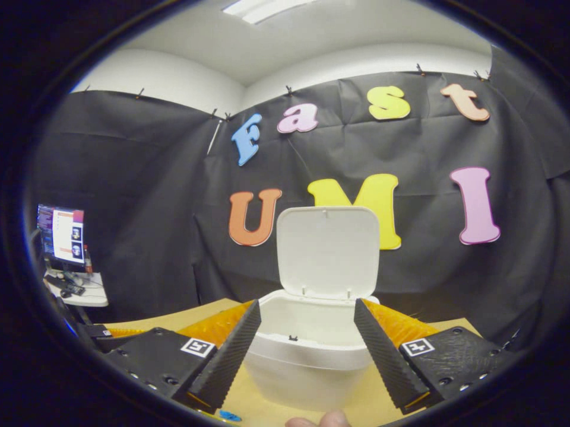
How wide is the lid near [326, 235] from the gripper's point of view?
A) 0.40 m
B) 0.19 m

B

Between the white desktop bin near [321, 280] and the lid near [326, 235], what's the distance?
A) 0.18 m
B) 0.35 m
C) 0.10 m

C

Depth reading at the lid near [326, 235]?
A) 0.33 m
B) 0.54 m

A

